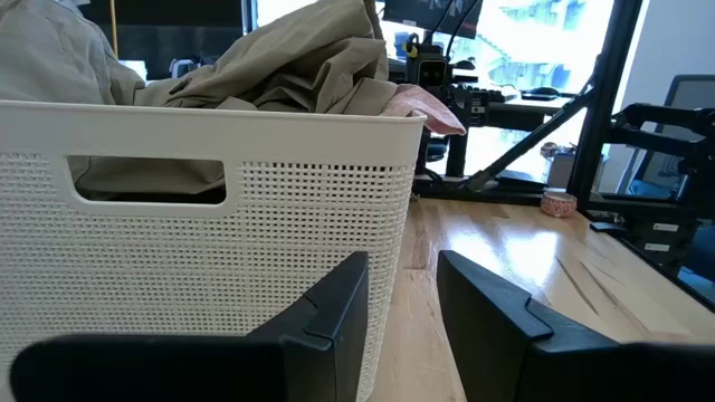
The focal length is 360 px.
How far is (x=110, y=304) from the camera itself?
0.758 ft

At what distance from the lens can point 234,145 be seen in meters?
0.190

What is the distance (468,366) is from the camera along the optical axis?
8.2cm

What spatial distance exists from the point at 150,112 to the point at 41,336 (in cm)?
18.2

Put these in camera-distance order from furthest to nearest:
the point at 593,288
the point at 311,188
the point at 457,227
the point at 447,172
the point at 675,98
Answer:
the point at 675,98, the point at 447,172, the point at 457,227, the point at 593,288, the point at 311,188

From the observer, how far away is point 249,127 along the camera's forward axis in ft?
0.608

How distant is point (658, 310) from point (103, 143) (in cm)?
61.2

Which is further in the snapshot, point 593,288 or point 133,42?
point 133,42

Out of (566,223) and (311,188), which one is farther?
(566,223)

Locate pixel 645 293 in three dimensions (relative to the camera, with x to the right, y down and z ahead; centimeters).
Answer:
(40.0, 12.6, 50.2)

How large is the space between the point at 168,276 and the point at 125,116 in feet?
0.333

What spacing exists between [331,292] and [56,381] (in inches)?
1.83

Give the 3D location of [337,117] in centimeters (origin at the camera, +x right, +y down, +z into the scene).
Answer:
(-1.2, -4.4, 18.6)

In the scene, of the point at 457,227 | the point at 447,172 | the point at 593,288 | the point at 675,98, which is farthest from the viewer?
the point at 675,98

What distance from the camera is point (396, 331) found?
0.420 meters

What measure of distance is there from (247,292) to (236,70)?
0.607 ft

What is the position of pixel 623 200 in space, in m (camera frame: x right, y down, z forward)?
(0.637, -0.008, 0.867)

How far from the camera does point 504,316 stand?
0.211 ft

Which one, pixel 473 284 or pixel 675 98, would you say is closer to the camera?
pixel 473 284

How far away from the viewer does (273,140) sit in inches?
7.47

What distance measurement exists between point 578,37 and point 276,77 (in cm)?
382.8

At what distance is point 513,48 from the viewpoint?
3295 mm

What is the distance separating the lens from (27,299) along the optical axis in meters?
0.225
